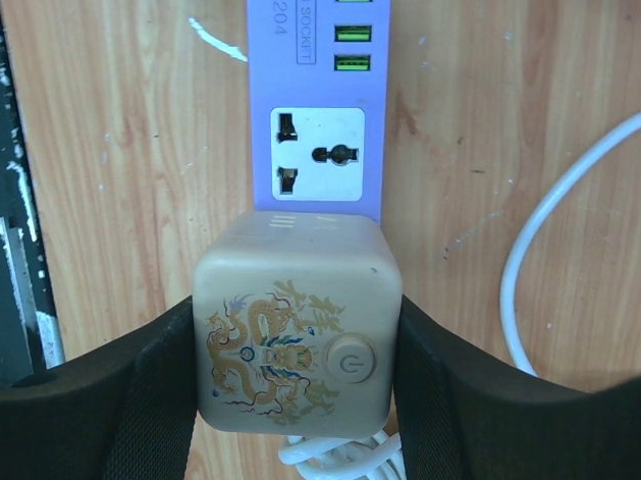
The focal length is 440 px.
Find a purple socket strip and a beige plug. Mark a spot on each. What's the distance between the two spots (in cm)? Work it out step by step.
Purple socket strip: at (294, 45), depth ≈ 15.0 cm
Beige plug: at (297, 277), depth ≈ 11.3 cm
Gap across the image ≈ 7.7 cm
Depth gap = 15.0 − 11.3 = 3.7 cm
Distance = √(gap across the image² + depth gap²) = √(7.7² + 3.7²) = 8.5 cm
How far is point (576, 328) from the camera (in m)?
0.240
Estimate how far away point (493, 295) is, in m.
0.239
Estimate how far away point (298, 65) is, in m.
0.152
